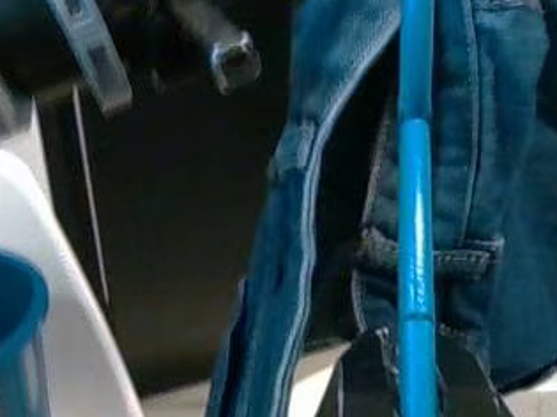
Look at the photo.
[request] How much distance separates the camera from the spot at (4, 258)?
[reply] 79 cm or so.
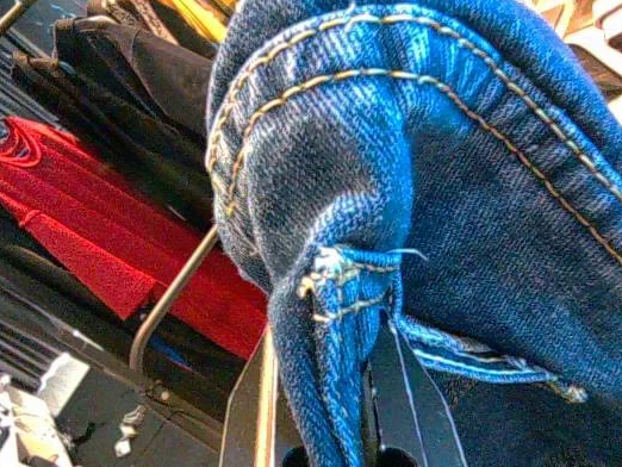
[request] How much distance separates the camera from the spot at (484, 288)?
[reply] 10 cm or so.
